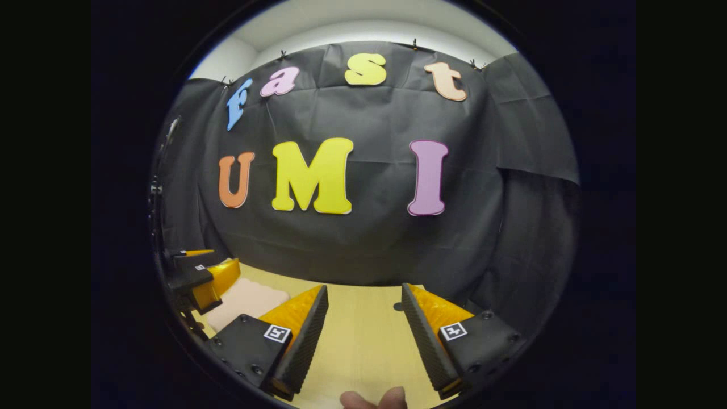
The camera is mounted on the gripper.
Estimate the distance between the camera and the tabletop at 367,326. 565 mm
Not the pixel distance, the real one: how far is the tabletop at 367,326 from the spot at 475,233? 657 mm
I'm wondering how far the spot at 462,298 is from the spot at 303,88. 1495 mm
